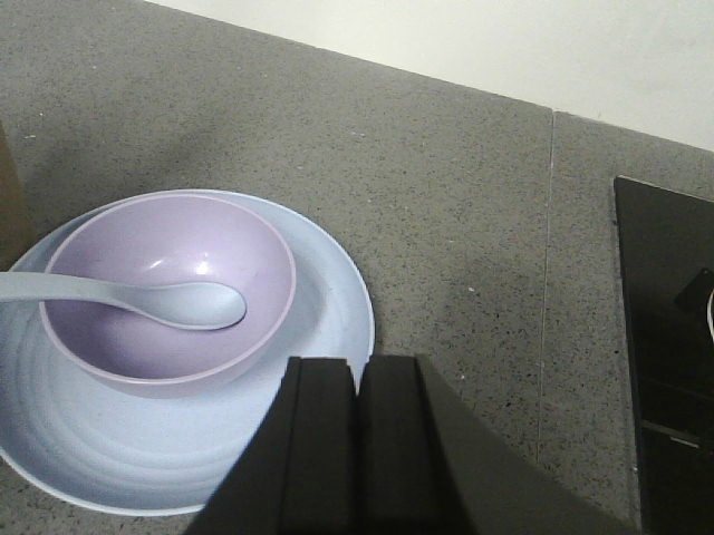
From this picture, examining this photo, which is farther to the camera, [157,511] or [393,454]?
[157,511]

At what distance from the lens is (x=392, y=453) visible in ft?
0.279

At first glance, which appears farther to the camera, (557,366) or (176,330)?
(557,366)

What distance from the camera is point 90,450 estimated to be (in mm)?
286

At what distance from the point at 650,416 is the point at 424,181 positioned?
24.9 centimetres

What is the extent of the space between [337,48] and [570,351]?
1.376ft

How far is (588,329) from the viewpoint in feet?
1.310

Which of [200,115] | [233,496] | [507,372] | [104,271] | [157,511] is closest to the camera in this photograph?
[233,496]

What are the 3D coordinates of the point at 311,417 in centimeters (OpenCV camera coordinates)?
(-0.8, 2.8, 9.0)

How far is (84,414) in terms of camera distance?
299 mm

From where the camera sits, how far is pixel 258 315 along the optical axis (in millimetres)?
345

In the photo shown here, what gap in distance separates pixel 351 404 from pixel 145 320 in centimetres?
27.6

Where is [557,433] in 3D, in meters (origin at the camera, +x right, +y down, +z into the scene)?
(0.120, 0.113, 0.340)

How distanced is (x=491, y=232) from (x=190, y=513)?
30.0 cm

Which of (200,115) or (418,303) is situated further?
(200,115)

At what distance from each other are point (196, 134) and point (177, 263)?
0.579ft

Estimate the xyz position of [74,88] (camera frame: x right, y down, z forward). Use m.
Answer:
(-0.262, -0.147, 0.515)

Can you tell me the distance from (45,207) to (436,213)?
30.0cm

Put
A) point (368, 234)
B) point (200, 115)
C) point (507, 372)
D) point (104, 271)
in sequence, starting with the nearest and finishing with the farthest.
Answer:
point (104, 271), point (507, 372), point (368, 234), point (200, 115)

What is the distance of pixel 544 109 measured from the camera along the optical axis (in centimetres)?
60.1

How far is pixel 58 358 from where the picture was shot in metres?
0.320

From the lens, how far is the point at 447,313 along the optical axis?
1.281ft

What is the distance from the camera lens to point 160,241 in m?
0.352
